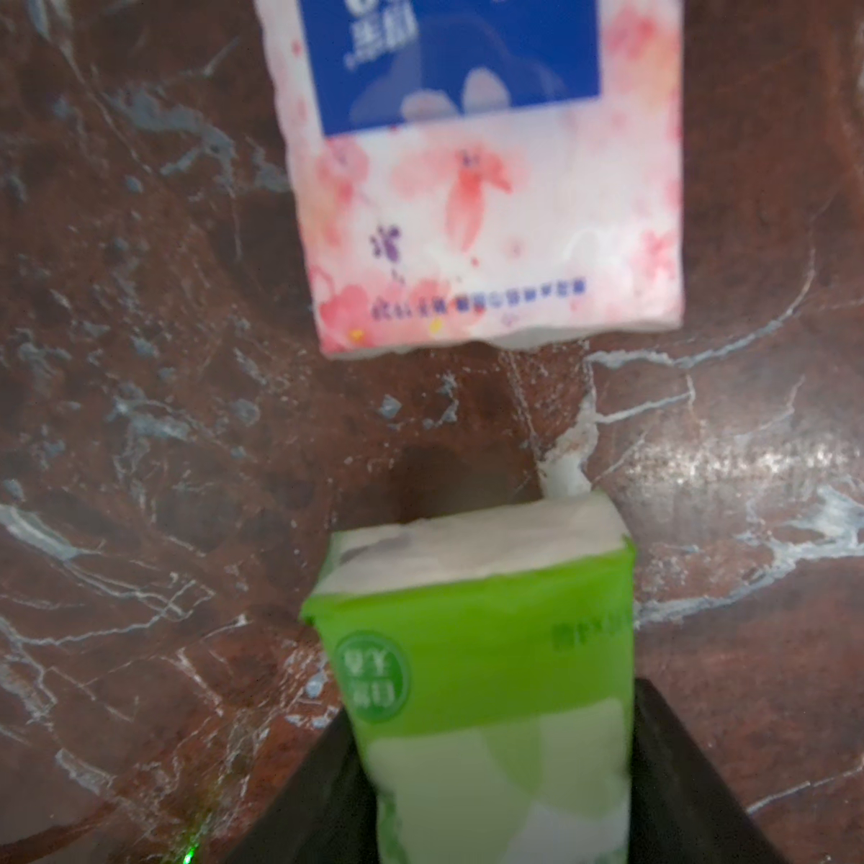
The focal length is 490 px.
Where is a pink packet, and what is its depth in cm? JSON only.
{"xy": [488, 225], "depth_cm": 5.9}
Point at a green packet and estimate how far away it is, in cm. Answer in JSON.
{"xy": [475, 651], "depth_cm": 6.8}
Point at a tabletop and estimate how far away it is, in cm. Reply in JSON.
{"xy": [40, 448], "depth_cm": 10.3}
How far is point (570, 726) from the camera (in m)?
0.07
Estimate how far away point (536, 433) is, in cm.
9.9
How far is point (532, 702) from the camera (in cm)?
7.0
